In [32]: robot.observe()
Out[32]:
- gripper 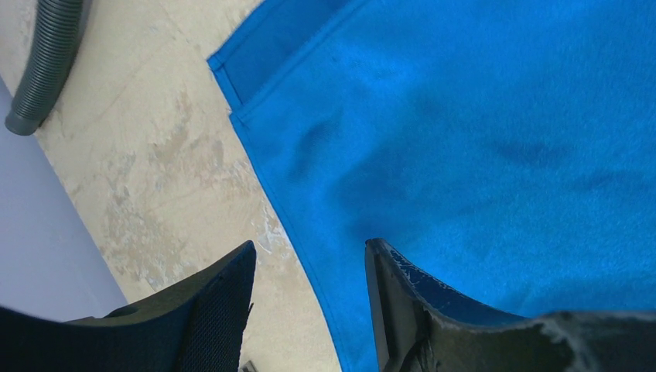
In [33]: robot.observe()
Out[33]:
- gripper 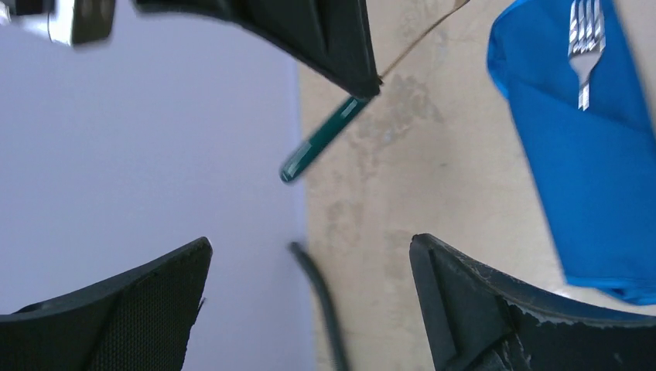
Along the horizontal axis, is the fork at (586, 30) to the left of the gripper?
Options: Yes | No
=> No
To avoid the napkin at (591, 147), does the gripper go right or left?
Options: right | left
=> left
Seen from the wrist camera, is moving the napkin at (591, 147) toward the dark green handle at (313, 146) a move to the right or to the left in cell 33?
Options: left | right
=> left
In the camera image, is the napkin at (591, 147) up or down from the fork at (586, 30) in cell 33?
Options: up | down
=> down
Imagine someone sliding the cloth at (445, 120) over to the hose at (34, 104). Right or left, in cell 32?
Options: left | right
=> left
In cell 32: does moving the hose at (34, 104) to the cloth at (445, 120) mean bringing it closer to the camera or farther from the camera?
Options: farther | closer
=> closer
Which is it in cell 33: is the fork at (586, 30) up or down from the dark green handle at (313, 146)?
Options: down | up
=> up
